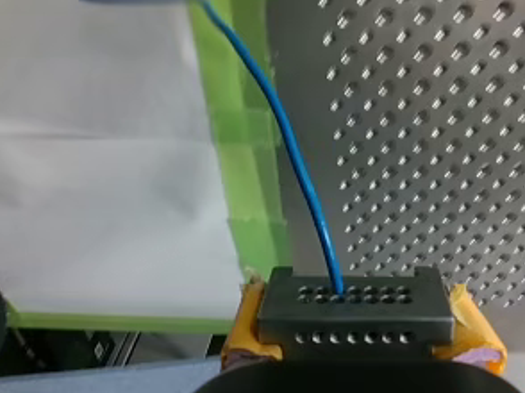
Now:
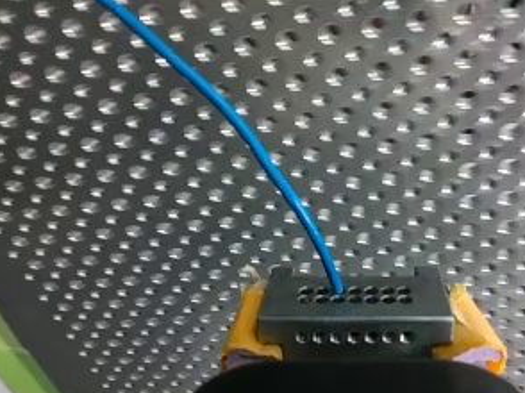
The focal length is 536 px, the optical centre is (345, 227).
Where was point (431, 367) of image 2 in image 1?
on the gripper
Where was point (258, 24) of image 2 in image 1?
out of view
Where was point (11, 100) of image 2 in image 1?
out of view
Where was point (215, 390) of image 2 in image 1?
on the gripper
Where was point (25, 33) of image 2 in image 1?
out of view
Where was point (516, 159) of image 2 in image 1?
out of view
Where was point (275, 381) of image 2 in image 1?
on the gripper
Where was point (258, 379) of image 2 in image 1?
on the gripper
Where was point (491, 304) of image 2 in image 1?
out of view
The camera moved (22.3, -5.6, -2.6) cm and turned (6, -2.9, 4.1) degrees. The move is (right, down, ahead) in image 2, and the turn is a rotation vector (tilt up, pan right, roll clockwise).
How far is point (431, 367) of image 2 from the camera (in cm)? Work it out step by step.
Same point in image 1: it moves with the camera, so can't triangulate
Depth ~ 8.3 cm
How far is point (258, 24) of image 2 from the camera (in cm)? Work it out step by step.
Same point in image 1: out of view, so can't triangulate
Depth ~ 24.6 cm
